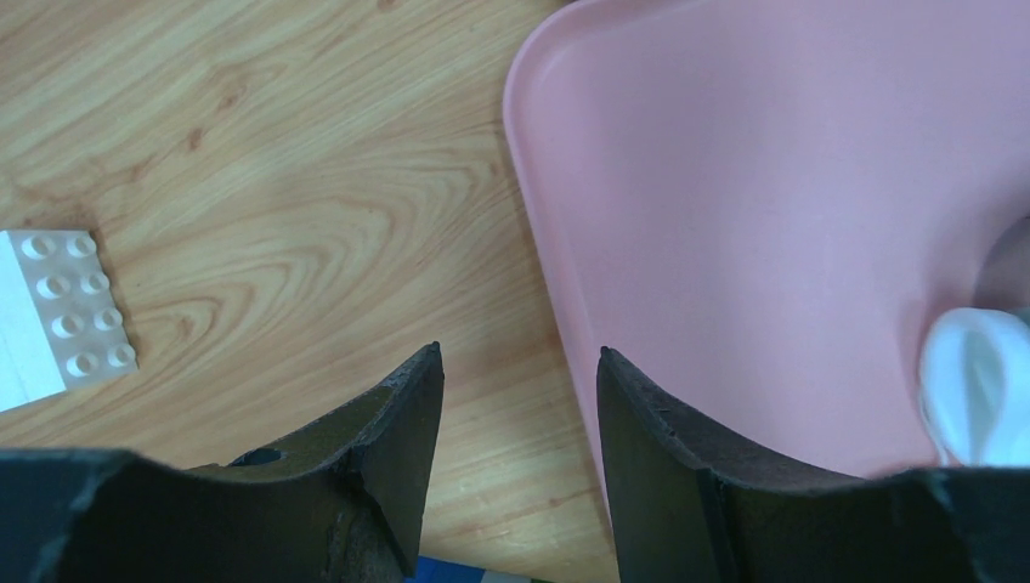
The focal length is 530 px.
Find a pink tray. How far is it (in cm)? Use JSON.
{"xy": [770, 146], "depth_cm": 17.4}
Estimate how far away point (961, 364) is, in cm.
16.9
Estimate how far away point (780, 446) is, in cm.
18.5
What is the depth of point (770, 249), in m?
0.18
